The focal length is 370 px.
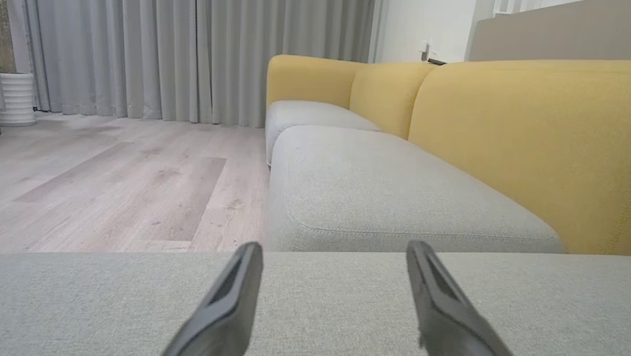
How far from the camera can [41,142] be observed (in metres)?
2.32

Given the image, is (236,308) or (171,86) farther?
(171,86)

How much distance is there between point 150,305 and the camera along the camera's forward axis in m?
0.30

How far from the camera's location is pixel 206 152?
97.00 inches

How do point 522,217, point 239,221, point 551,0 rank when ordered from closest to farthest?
point 522,217, point 239,221, point 551,0

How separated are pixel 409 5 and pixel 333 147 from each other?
6.543ft

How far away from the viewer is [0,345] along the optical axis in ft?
0.81

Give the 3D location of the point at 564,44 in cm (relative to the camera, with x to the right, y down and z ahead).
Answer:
(83.3, -44.6, 123.3)

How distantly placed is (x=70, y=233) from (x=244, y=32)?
2.68 meters

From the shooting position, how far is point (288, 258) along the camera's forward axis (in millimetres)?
414

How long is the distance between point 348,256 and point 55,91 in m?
3.84

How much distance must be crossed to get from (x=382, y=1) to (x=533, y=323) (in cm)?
342.9

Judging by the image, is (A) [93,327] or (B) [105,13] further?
(B) [105,13]

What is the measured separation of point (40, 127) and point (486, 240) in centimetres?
313.7

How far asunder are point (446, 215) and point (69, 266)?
0.58 metres

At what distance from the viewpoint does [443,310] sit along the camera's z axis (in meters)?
0.07

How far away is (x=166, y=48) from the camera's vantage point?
340.8 centimetres

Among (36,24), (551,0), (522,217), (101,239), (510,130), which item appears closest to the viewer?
(522,217)

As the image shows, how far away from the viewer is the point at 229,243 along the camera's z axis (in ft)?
4.09

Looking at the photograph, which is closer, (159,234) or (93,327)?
(93,327)

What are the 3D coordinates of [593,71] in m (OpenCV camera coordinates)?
(0.604, -0.233, 0.788)

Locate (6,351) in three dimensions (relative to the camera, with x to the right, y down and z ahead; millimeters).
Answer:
(-214, 118, 241)

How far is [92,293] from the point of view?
12.45 inches
